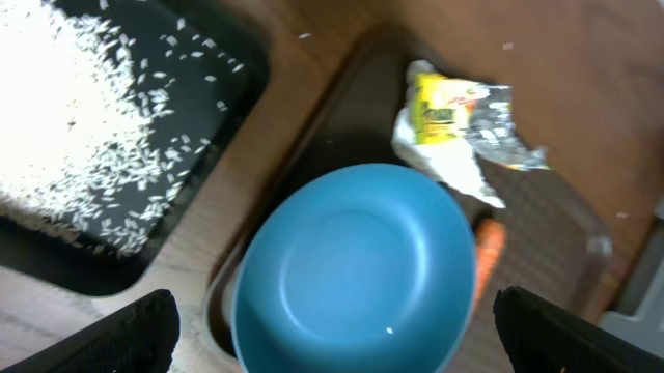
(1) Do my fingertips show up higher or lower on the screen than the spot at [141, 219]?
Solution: In the 2D image, the fingertips appear lower than the spot at [141, 219].
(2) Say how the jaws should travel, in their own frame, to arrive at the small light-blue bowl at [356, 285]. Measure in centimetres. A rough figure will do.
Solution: Go 2 centimetres right, 14 centimetres down and 16 centimetres forward.
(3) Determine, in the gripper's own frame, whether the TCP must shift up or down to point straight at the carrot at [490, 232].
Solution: For pointing at the carrot at [490, 232], the required vertical shift in the tool frame is down.
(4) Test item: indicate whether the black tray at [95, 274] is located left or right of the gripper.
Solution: Left, that's it.
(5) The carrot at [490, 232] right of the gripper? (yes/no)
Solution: Yes
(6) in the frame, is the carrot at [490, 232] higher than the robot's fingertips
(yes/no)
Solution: Yes.
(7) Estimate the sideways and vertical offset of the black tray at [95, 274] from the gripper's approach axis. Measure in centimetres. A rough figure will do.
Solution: In gripper coordinates, pointing the fingers straight at the black tray at [95, 274] calls for a shift of 16 centimetres left and 7 centimetres down.
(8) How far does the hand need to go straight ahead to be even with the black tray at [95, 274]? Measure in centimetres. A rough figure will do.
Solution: Estimated 10 centimetres.
